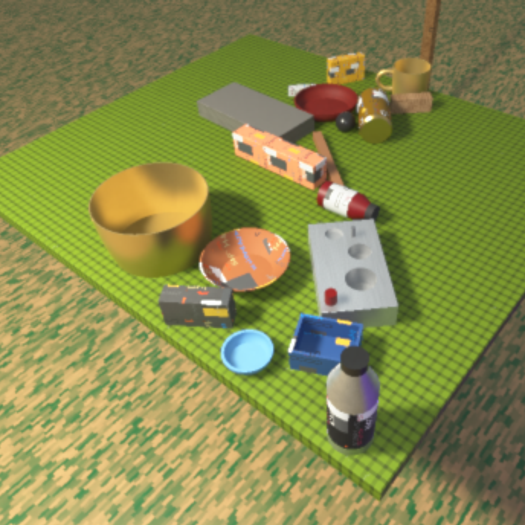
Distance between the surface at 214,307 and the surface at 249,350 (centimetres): 8
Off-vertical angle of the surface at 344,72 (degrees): 0
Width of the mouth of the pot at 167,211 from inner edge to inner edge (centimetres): 18
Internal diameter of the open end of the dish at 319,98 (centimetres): 14
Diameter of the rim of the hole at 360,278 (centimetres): 5
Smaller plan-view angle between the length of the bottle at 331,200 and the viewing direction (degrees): 46
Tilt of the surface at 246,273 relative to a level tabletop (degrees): 0
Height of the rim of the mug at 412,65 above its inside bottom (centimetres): 7
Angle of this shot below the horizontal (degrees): 44
